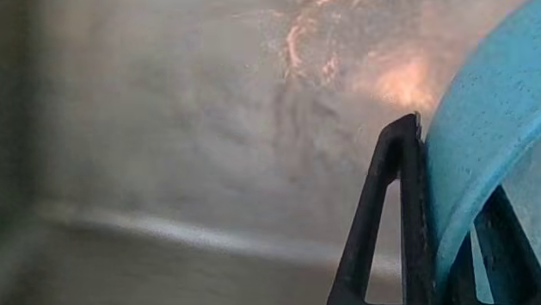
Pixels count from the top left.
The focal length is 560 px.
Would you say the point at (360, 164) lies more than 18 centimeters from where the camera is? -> yes
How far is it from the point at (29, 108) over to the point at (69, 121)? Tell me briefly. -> Roughly 2.4 centimeters.
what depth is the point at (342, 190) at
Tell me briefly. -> Around 36.6 centimeters.
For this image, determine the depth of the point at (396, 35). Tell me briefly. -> 33.9 centimeters from the camera.
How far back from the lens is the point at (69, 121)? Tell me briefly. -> Approximately 36.2 centimeters.
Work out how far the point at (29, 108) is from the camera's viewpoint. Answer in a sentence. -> It's roughly 34.5 centimeters from the lens.
